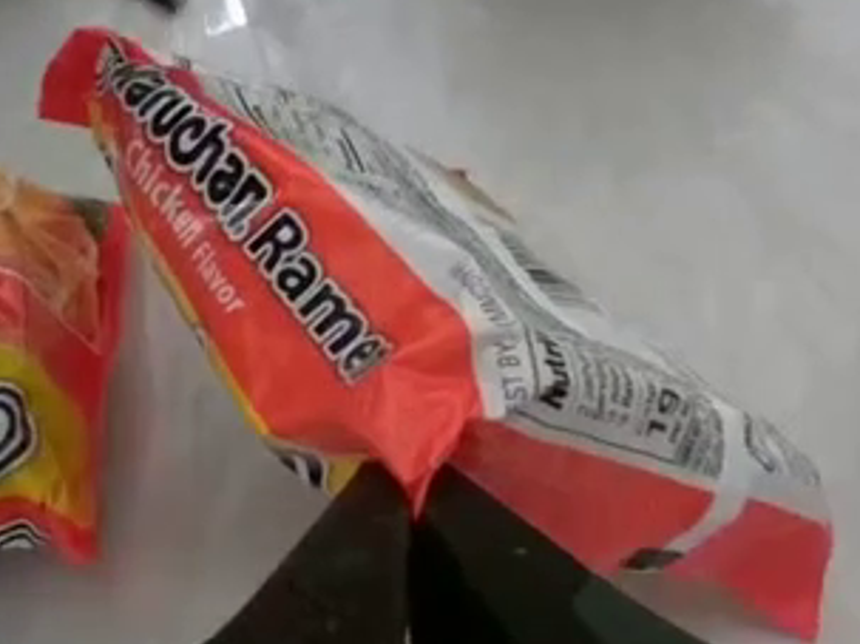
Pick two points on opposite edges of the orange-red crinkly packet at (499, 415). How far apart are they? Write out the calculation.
True size ≈ 16.4 cm
Endpoints: (55, 58), (760, 625)
Size in the image = √((760 - 55)² + (625 - 58)²) = 905 px
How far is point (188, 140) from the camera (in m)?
0.14
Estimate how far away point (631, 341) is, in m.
0.13
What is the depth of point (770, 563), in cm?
14.8
